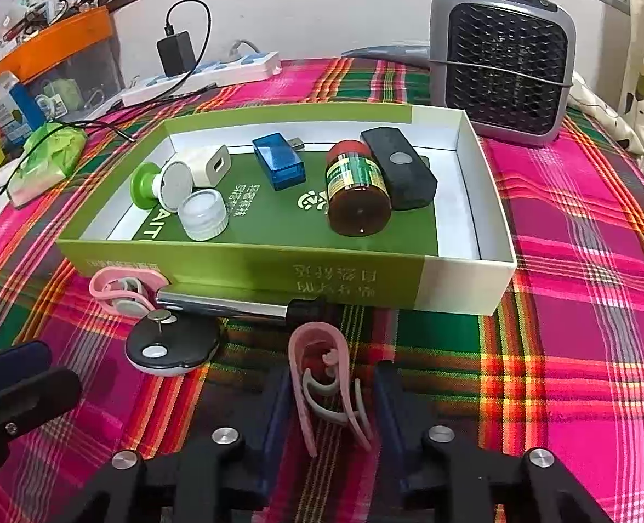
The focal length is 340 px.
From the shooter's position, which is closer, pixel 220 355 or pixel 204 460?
pixel 204 460

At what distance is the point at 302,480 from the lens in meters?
0.100

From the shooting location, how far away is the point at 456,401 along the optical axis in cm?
11.3

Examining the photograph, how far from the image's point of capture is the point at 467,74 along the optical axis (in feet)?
0.681

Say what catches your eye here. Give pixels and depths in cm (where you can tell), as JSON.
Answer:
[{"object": "dark metal rod", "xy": [231, 305], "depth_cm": 13.5}, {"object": "brown bottle", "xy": [358, 192], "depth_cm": 15.4}, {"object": "plaid table", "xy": [603, 356], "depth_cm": 11.2}, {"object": "white charger", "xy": [205, 162], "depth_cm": 20.8}, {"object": "small heater", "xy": [503, 60], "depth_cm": 18.9}, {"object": "small clear jar", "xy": [205, 214]}]

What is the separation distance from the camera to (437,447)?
6.7 cm

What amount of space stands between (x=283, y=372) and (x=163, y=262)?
0.084 metres

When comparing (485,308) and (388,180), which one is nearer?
(485,308)

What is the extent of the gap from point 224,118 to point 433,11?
185 mm

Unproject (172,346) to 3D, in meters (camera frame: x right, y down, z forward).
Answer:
(-0.058, 0.032, 0.117)

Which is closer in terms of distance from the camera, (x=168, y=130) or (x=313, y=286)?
(x=313, y=286)

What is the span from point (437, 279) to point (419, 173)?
0.074 m

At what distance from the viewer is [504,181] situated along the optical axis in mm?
201

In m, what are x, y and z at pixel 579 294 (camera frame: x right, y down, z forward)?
(0.133, 0.014, 0.137)

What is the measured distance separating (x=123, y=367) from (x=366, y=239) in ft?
0.456

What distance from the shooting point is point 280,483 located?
0.328 ft

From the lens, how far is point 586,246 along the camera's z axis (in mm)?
158

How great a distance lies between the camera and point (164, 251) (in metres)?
0.141
